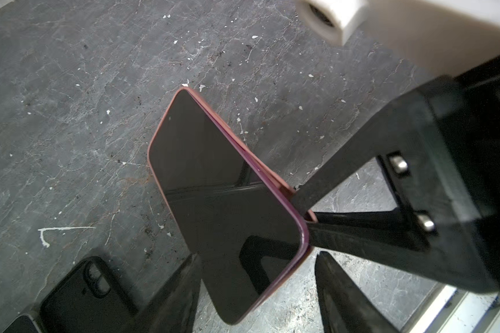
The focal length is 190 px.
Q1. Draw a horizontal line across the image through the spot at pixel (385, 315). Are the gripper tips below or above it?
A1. above

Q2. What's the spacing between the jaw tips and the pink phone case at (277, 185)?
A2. 1.6 in

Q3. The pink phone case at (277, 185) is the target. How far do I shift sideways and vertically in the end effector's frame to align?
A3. right: 0.4 in, up: 1.0 in

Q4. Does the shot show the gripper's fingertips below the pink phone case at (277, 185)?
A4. yes

